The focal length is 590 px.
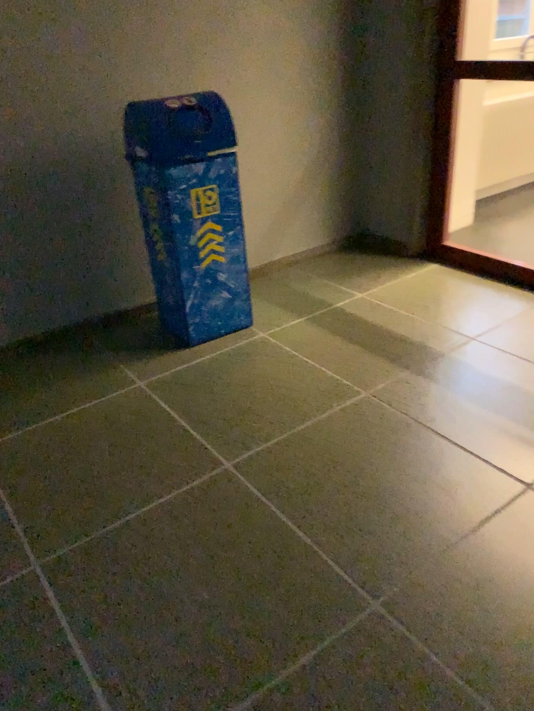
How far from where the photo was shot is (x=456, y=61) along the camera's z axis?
313cm

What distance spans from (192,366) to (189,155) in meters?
0.92

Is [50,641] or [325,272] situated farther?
[325,272]

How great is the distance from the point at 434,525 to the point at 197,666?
2.58 ft

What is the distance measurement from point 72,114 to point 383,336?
1.77 metres

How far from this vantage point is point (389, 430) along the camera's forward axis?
2.18 m

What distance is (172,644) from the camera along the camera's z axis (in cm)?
148

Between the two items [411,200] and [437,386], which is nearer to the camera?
[437,386]

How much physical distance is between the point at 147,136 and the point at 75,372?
110 cm

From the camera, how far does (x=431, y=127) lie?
334 centimetres

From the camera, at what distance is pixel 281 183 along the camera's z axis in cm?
351

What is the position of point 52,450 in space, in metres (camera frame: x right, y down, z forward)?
(-0.80, 0.38, 2.22)

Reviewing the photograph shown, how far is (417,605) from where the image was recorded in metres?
1.52

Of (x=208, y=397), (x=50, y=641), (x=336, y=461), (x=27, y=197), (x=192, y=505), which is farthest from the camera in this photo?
(x=27, y=197)

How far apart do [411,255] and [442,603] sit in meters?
2.56

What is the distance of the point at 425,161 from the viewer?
3438 mm

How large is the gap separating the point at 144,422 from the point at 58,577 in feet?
2.48

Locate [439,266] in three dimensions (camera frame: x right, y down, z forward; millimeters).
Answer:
(1047, -490, 3555)

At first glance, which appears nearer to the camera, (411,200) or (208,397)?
(208,397)

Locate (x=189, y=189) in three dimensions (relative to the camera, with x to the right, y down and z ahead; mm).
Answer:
(-333, -690, 2559)

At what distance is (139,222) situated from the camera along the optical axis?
2893mm

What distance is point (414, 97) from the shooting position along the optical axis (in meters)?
3.33

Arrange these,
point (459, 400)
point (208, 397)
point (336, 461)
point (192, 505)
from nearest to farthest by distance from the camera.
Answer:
point (192, 505) → point (336, 461) → point (459, 400) → point (208, 397)
